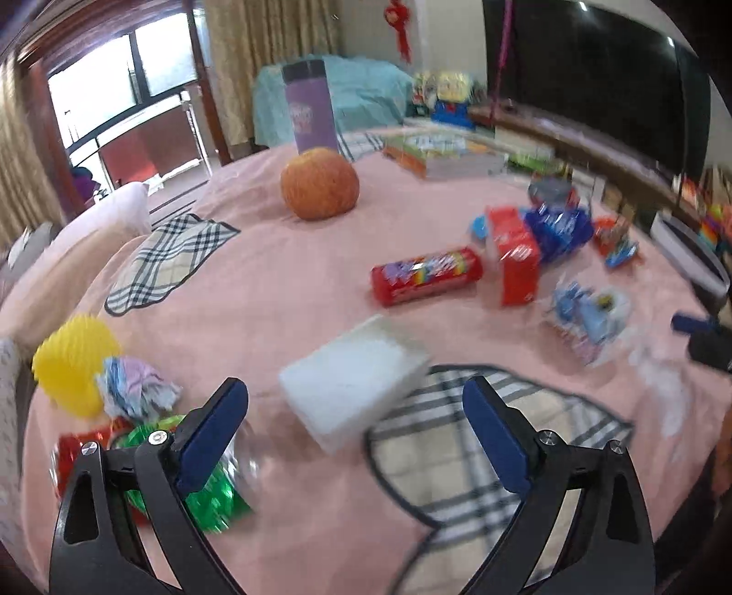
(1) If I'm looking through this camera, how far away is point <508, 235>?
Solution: 0.195m.
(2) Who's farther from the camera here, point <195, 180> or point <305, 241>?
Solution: Point <195, 180>.
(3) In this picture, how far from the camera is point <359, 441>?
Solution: 0.148m.
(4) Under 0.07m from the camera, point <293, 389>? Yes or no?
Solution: No.
